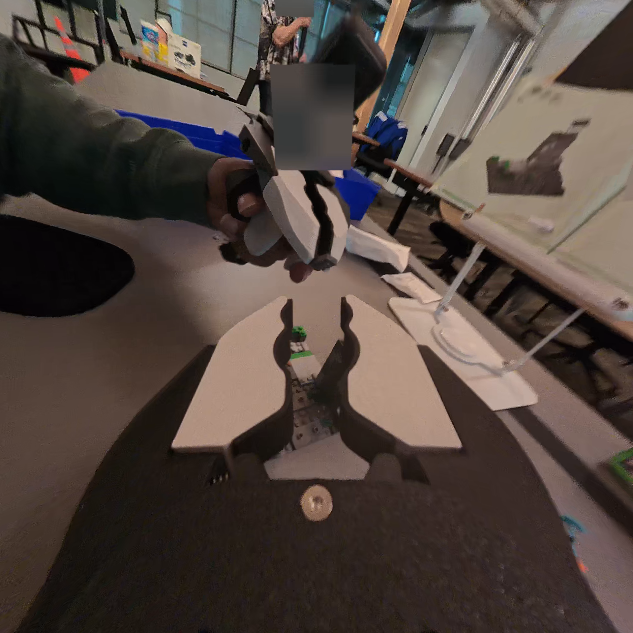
Check whether the distance from the camera to the smooth grey table seen at [103, 359] is below 60 centimeters. (Y/N)
Y.
Check whether the distance from the camera to the spot at pixel [167, 367] is below 11 centimeters. (Y/N)
N.
Check whether the distance from the camera to the spot at pixel [458, 16] is below 280 centimeters. (Y/N)
N.
